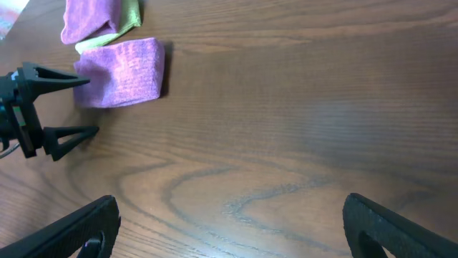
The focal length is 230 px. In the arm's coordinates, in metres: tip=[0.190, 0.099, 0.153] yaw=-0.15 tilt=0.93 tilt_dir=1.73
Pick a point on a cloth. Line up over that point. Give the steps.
Cloth: at (122, 67)
Spot straight below the gripper: (290, 227)
Gap right in the image: about -0.237 m
Gap up in the image: about 0.241 m
Image right, in the arm's axes = (cos(yaw), sin(yaw)) = (cos(-0.15), sin(-0.15)) = (0.989, -0.149)
Image up, in the arm's axes = (-sin(yaw), cos(yaw)) = (0.149, 0.989)
Move = gap right * image right + gap up * image up = -0.237 * (0.989, -0.149) + 0.241 * (0.149, 0.989) = (-0.198, 0.274) m
Target = tip + move = (0.190, 0.099) + (-0.198, 0.274) = (-0.008, 0.373) m
Length of the move = sqrt((-0.198)^2 + 0.274^2) = 0.338 m
Lined up before moving (within 0.02 m)? 0.338 >= 0.02, so no
